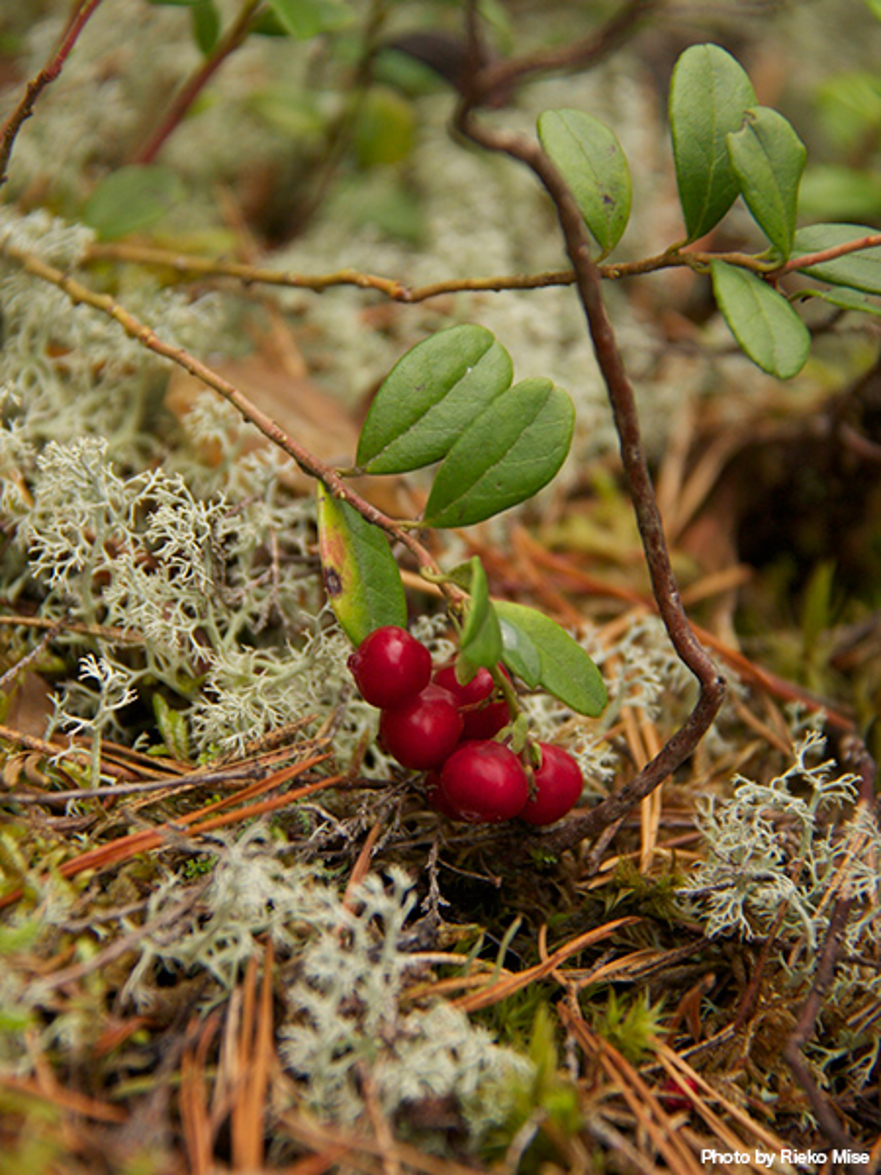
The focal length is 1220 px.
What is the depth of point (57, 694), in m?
0.141
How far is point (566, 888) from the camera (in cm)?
13.6
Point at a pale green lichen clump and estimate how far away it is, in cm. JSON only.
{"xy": [335, 984], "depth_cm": 10.9}
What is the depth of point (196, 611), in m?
0.139
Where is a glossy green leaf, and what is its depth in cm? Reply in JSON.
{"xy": [705, 132], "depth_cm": 12.9}
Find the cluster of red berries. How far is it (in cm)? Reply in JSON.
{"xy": [459, 735], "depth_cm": 12.2}
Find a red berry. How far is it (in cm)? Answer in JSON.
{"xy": [421, 729], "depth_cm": 11.9}
